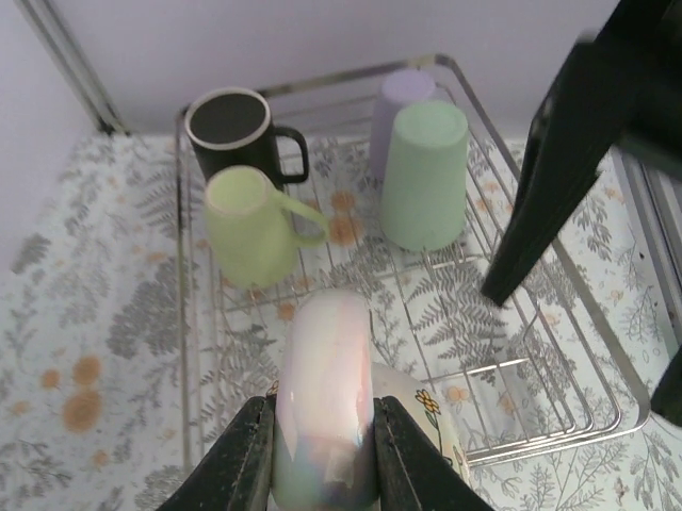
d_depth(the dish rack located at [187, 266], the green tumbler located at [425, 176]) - 4.5 inches
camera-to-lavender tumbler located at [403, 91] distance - 17.4 inches
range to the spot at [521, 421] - 16.1 inches
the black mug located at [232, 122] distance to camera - 17.1 inches
